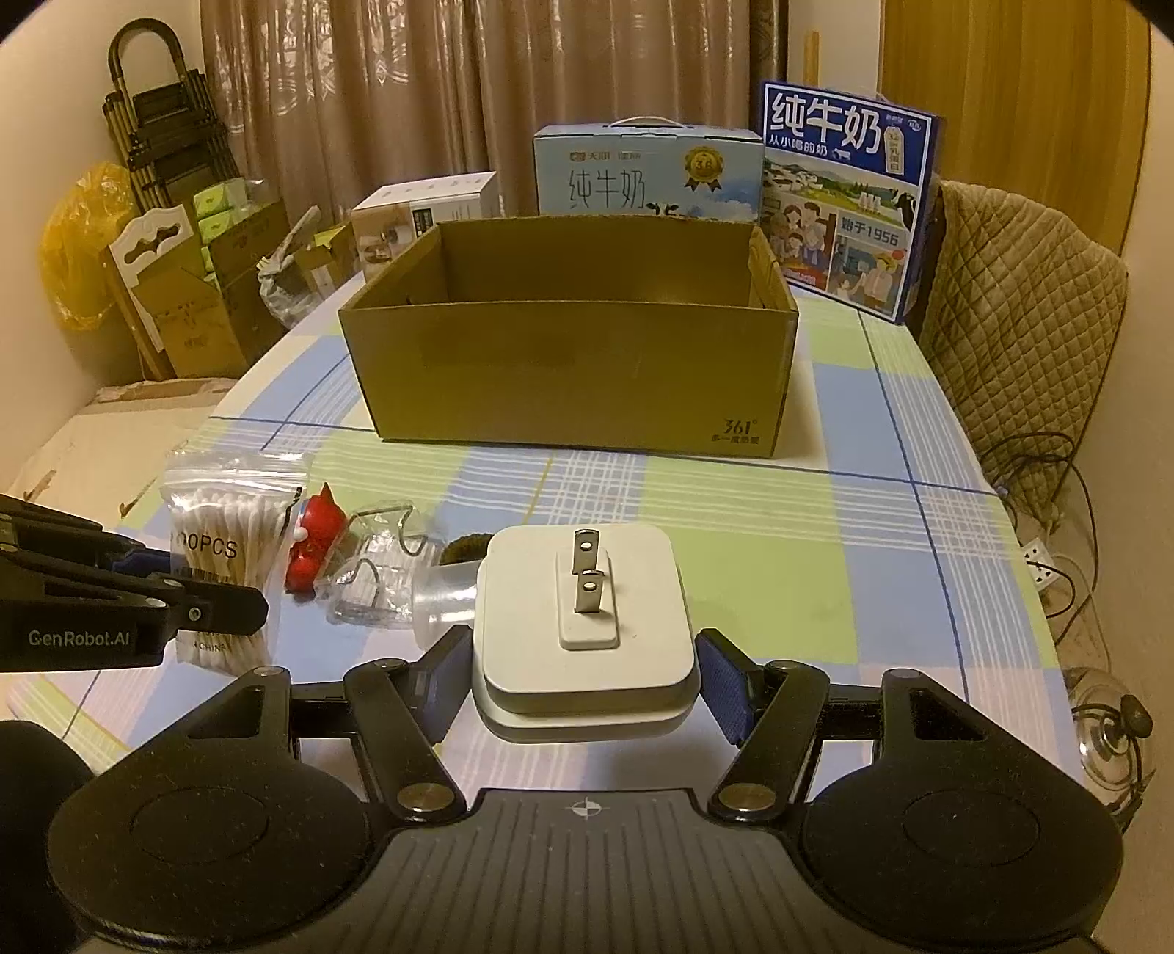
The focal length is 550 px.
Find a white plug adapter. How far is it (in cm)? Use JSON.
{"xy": [588, 654], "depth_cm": 12.0}
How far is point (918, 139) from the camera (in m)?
0.416
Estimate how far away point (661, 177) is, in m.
0.553
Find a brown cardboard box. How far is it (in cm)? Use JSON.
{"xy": [637, 332], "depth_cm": 34.9}
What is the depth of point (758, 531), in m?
0.365
